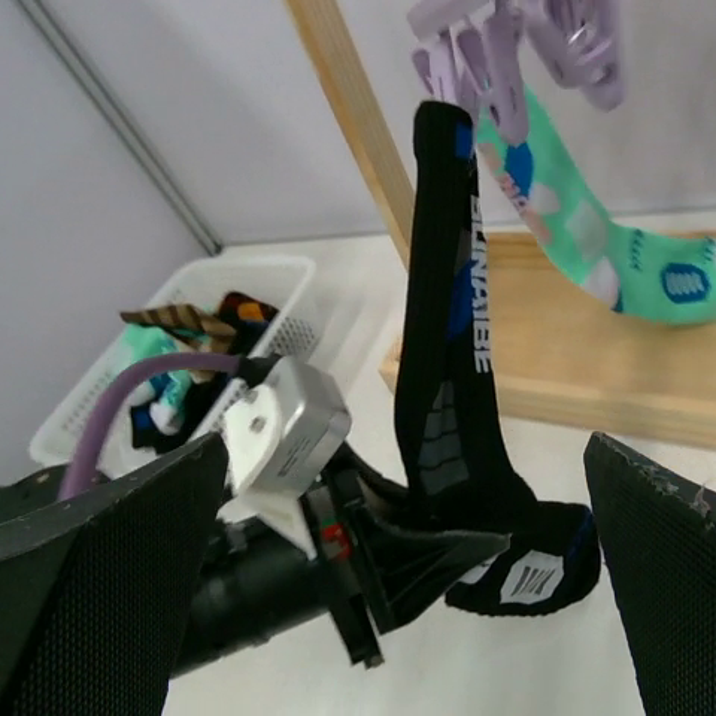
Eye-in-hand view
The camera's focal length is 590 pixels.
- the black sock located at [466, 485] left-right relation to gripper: right
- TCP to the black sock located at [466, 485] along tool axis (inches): 2.6
